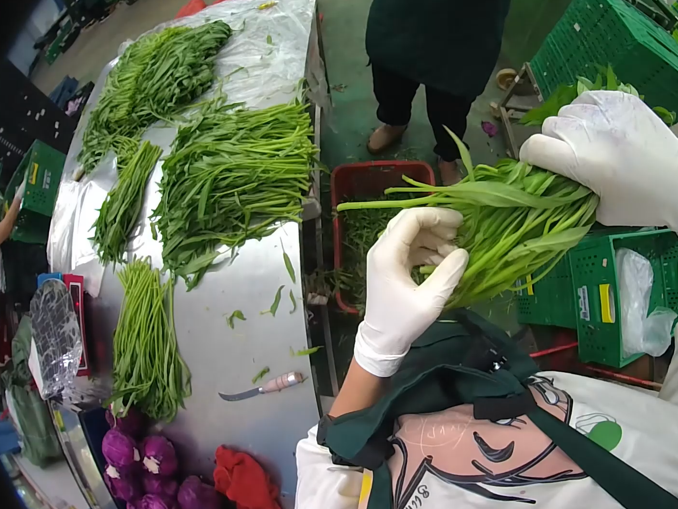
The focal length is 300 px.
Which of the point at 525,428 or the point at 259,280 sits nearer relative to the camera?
the point at 525,428

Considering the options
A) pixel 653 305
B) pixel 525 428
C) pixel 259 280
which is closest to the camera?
pixel 525 428

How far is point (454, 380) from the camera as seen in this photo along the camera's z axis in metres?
0.256

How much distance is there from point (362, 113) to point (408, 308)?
1.515 metres

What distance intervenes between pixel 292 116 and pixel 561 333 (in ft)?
4.691

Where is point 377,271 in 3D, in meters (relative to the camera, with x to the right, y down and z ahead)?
(0.030, 0.013, 0.229)

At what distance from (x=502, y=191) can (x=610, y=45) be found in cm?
98.4

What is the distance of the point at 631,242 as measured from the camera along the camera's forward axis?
0.731 m

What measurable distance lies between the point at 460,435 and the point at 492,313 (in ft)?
4.094

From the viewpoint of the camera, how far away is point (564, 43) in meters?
0.685

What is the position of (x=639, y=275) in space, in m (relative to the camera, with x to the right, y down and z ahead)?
(0.906, 0.055, 0.549)

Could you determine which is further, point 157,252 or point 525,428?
point 157,252

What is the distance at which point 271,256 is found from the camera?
23.62 inches

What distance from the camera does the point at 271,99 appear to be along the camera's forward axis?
2.180 ft

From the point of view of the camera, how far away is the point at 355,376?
0.902 ft

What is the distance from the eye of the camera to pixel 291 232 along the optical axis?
0.602 meters

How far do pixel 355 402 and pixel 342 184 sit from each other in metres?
1.005

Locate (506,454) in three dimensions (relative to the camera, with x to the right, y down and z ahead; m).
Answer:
(0.121, 0.159, 0.165)

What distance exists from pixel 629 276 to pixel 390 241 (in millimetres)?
824

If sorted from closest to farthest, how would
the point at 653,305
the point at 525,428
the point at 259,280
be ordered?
1. the point at 525,428
2. the point at 259,280
3. the point at 653,305

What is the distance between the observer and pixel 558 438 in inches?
5.88

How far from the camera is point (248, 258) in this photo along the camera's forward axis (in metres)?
0.608
